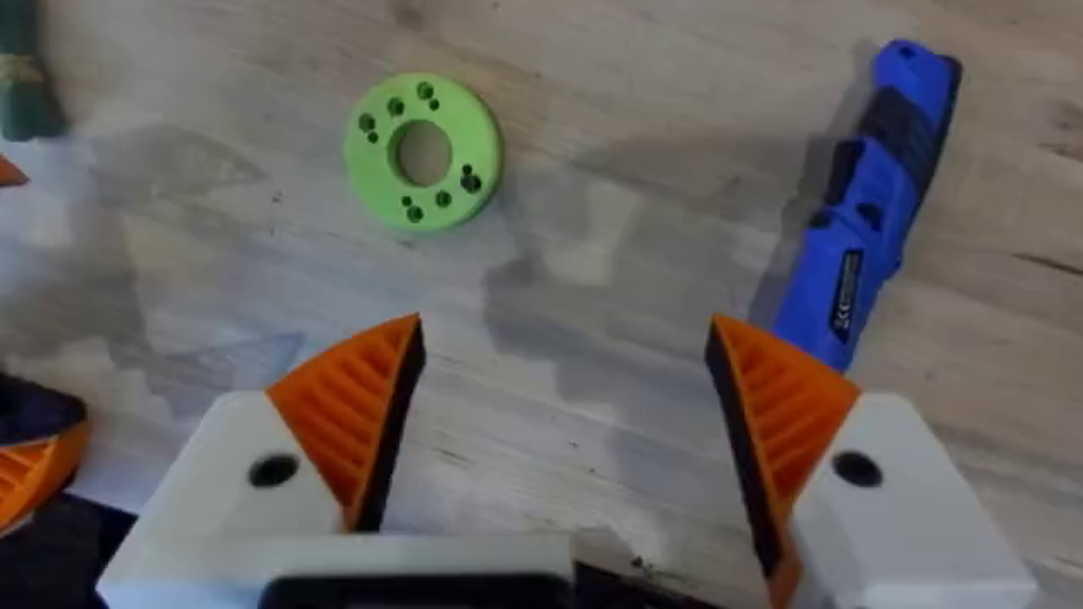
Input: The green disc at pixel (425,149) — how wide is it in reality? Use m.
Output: Close to 0.090 m.
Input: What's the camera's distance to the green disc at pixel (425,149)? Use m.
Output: Around 0.366 m.
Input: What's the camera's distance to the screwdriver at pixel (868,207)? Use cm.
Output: It's 33.9 cm away.
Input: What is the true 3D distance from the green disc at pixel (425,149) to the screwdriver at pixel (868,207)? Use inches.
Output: Roughly 9.9 in.
